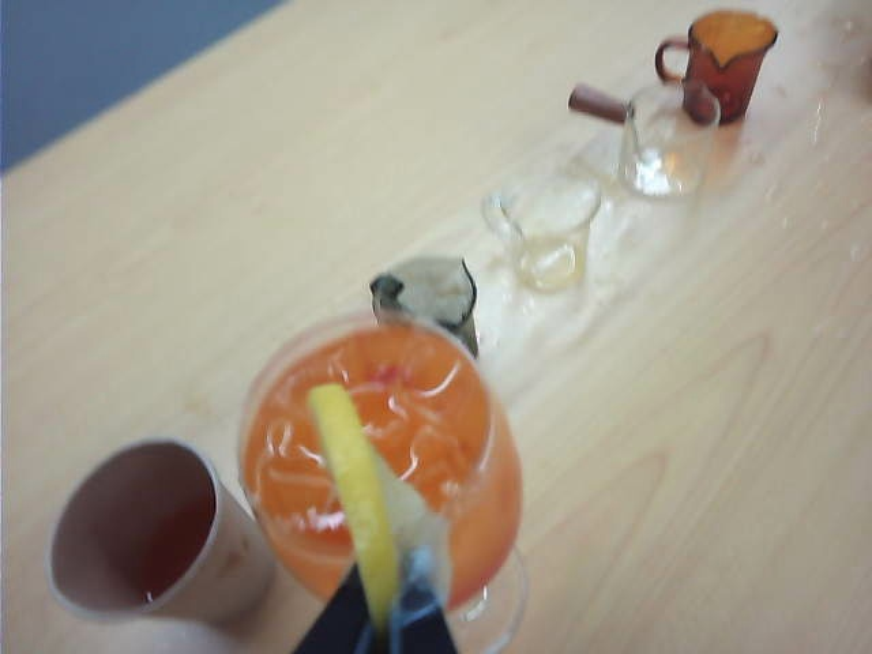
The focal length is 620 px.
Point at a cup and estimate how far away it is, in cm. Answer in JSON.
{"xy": [153, 538], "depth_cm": 31.4}
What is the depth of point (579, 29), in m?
0.573
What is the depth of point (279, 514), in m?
0.153
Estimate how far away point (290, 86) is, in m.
0.581
